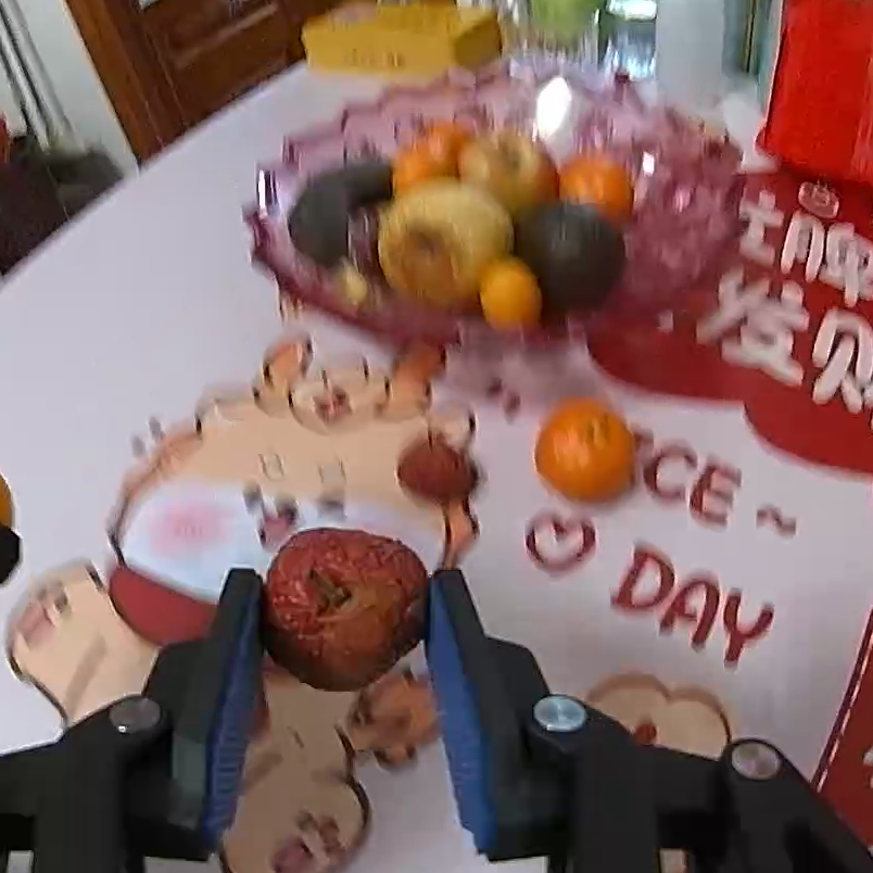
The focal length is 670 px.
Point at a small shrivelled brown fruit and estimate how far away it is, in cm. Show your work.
Location: (343, 595)
Endpoints: (340, 689), (348, 530)
Size in the image = √((348 - 340)² + (689 - 530)²) = 159 px
Actual size ≈ 2.9 cm
Distance = focal length · actual size / size in the image = 670 · 2.9 / 159 = 12.2 cm
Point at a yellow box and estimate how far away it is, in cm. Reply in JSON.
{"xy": [422, 36], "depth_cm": 54.3}
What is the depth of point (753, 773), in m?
0.063
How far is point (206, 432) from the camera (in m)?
0.358
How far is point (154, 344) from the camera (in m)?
0.414
